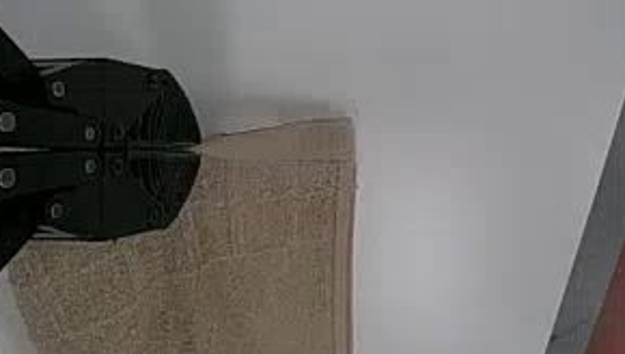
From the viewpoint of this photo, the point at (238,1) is 9 in away.
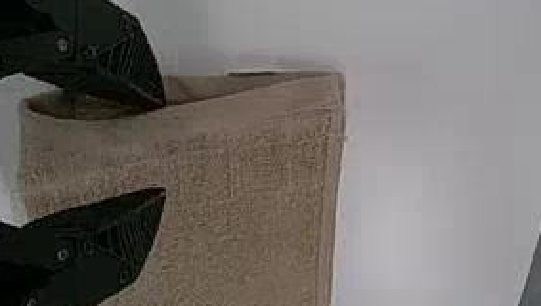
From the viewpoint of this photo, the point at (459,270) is 14 in away.
